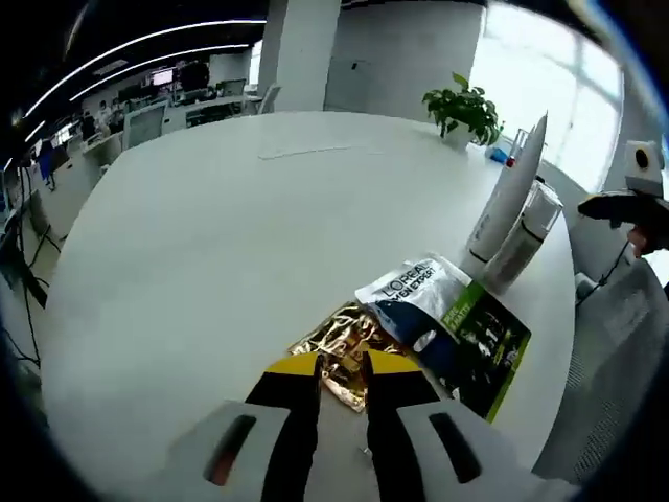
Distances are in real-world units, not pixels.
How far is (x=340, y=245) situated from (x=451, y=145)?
0.89 m

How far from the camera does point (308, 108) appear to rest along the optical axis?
8.309 feet

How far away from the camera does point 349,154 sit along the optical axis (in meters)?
0.45

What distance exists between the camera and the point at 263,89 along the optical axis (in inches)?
88.79

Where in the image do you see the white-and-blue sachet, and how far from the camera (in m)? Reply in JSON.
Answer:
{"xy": [418, 298], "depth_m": 0.179}

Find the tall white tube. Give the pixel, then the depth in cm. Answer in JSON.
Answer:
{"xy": [507, 194], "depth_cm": 14.4}

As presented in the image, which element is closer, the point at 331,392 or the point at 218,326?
the point at 331,392

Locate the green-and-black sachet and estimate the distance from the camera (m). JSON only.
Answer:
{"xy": [476, 335], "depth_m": 0.155}

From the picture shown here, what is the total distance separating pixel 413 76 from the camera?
6.543ft

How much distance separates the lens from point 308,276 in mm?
190

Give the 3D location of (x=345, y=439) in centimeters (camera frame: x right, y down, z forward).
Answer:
(0.4, 11.4, 9.7)

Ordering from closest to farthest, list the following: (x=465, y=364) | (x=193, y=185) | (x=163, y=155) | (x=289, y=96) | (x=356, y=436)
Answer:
(x=356, y=436), (x=465, y=364), (x=193, y=185), (x=163, y=155), (x=289, y=96)

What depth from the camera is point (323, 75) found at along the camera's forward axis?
227.7cm

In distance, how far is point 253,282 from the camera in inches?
6.97

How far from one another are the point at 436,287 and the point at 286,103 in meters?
2.95

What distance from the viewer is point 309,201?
0.28m

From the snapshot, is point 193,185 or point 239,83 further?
point 239,83

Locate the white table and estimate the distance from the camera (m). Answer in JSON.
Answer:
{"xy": [209, 230], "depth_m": 0.218}

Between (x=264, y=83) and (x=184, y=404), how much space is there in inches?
127.26

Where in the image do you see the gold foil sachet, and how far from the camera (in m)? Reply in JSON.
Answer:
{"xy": [337, 342], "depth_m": 0.147}

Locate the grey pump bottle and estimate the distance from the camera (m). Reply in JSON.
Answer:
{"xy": [523, 241], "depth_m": 0.153}

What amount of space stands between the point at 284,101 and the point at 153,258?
9.417 ft

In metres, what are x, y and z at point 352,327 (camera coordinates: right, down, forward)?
(0.010, 0.057, 0.157)
